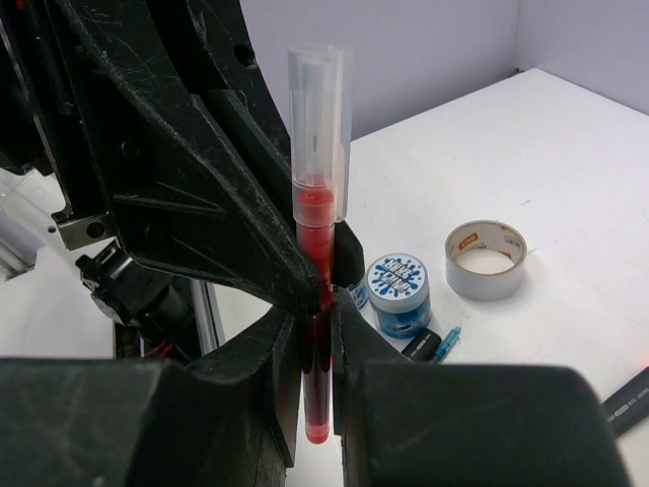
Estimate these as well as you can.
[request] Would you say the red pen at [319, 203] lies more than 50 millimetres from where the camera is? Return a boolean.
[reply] True
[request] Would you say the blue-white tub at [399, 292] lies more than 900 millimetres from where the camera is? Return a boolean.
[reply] False
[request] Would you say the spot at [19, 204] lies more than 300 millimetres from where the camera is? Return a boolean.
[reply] True
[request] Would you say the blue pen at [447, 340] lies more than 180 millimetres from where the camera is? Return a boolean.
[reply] True
